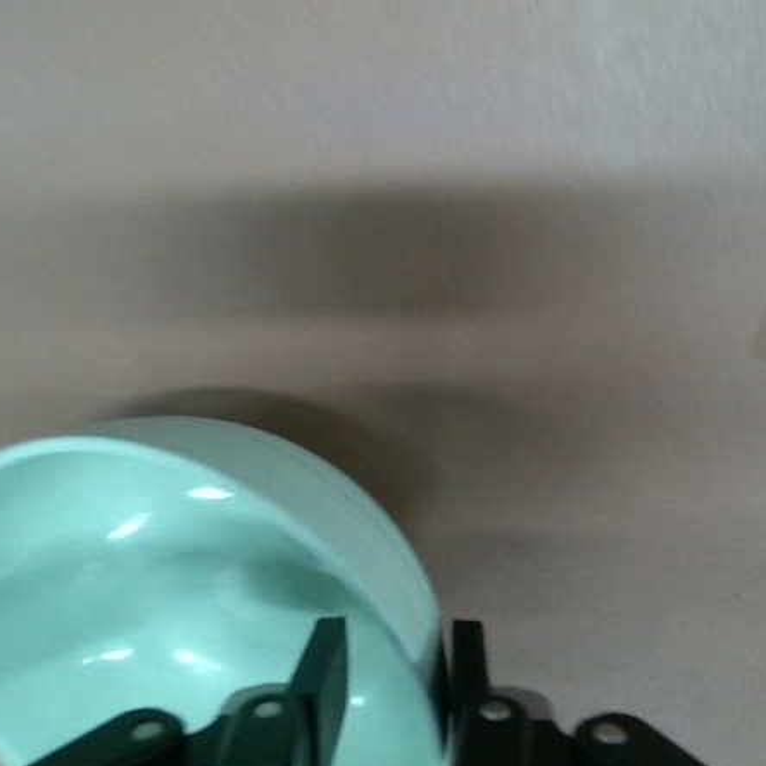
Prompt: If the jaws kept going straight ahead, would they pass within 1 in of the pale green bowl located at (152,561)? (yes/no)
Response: No.

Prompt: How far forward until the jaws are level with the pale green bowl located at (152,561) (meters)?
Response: 0.029 m.

